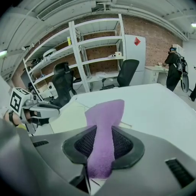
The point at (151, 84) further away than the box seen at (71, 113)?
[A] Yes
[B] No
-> A
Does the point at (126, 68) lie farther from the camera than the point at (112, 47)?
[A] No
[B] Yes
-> A
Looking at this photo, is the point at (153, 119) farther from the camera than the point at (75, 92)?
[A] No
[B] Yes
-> A
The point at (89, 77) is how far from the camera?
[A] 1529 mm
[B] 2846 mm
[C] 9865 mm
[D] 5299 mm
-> A
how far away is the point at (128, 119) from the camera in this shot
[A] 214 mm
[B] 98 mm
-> A
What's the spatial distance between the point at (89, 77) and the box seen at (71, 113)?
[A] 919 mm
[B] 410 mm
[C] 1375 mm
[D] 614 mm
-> C
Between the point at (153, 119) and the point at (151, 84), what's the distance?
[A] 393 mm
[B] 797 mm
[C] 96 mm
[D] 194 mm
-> A
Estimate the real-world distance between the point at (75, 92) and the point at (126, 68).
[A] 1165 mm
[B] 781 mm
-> A
